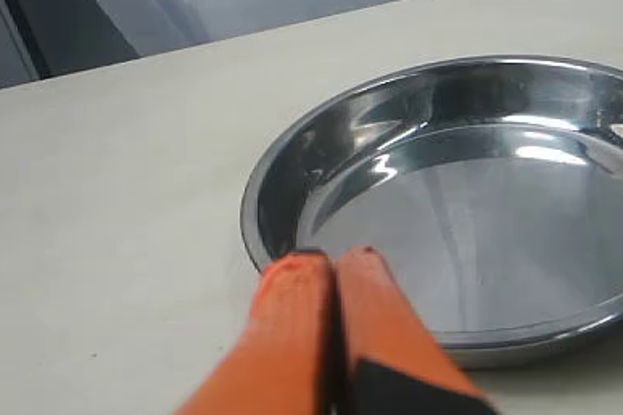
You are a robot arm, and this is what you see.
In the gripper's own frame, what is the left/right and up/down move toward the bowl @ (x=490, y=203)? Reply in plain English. The gripper should go 8 cm right and 13 cm down.
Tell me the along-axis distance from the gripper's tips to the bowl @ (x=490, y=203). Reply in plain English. Still 27 cm.
